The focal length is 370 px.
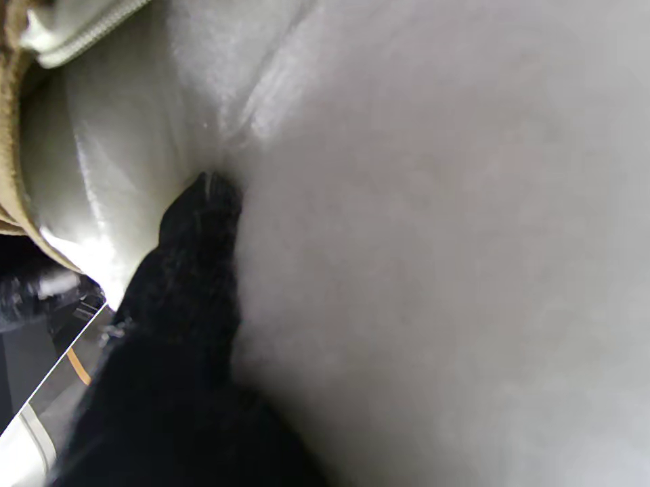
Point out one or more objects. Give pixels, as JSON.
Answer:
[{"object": "white pillow", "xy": [445, 237]}]

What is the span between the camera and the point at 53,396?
0.873m

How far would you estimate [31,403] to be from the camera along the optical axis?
887 mm

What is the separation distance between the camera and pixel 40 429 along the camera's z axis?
841mm

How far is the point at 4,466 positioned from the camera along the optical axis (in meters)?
0.826

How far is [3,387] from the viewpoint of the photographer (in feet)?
9.835
